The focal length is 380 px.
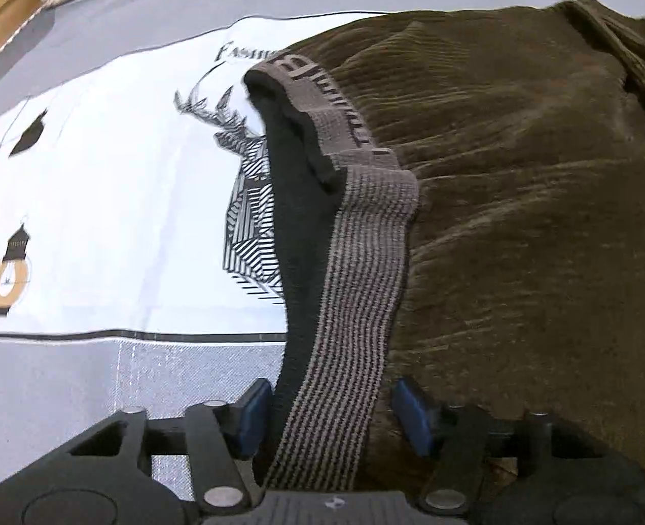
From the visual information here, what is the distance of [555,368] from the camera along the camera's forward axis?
151 millimetres

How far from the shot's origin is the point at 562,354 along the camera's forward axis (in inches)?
6.02

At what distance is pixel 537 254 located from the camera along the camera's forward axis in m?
0.173

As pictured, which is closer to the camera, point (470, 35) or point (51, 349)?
point (51, 349)

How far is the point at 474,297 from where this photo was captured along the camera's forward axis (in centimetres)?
16.7

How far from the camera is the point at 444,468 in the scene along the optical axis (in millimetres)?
66

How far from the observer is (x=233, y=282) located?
20.4 centimetres

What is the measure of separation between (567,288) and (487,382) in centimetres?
6.8

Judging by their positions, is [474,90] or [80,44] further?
[80,44]

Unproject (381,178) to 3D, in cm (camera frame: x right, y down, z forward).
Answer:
(2.9, -4.2, 18.5)

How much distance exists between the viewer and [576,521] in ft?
0.136

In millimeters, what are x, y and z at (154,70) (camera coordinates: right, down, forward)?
(-168, -194, 317)

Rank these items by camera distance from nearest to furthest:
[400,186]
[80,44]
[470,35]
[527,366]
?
1. [527,366]
2. [400,186]
3. [470,35]
4. [80,44]

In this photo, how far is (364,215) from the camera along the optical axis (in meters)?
0.179

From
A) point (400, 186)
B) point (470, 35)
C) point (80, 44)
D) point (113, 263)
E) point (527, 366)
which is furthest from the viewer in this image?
point (80, 44)

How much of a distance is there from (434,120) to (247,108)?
0.451 ft

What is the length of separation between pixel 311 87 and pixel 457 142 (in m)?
0.103

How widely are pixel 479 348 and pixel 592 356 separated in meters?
0.064

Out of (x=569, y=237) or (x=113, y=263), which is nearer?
(x=569, y=237)

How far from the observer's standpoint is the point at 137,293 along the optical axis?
0.680 feet

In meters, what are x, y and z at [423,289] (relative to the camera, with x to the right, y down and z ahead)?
(0.046, 0.012, 0.168)

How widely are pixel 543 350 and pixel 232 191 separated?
0.199 metres

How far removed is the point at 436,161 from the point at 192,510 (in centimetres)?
20.1
